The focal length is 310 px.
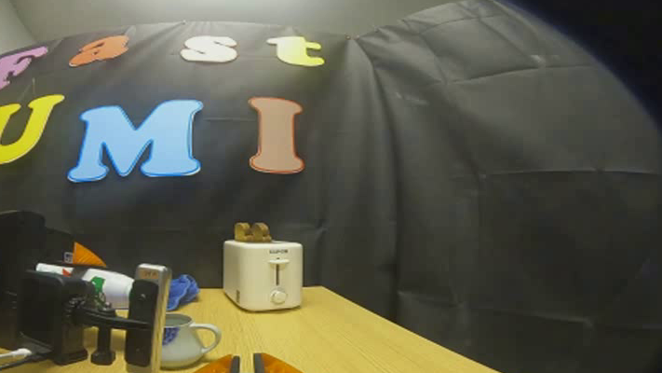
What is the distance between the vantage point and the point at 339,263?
2.677 feet

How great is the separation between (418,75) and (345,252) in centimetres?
69.4

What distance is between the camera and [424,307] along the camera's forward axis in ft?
2.335

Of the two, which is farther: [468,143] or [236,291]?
[468,143]

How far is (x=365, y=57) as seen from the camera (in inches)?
43.55

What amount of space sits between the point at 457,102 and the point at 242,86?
64.1cm

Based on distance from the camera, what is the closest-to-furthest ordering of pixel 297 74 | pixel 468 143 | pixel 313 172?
pixel 468 143
pixel 313 172
pixel 297 74

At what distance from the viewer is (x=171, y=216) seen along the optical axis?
0.649 metres

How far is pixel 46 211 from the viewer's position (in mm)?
493

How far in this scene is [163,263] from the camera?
2.032ft

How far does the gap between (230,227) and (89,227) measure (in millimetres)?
368

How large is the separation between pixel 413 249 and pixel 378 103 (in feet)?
1.748

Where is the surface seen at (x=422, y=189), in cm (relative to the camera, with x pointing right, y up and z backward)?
(25.6, 0.1, -80.8)

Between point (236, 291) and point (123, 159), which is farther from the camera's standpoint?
point (123, 159)

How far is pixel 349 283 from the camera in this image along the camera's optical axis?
0.800 meters

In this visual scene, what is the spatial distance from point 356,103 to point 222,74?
439 mm

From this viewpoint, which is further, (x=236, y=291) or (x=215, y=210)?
(x=215, y=210)

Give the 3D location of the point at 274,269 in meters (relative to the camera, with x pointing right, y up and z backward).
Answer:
(-0.102, -0.172, -0.523)

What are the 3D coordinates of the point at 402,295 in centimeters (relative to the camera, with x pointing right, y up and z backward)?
(21.4, -31.5, -75.8)

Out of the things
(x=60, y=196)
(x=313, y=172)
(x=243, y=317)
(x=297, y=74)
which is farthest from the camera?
(x=297, y=74)

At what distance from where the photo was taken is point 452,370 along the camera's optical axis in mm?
276

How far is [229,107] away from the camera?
2.644ft

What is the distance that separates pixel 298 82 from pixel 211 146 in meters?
0.411
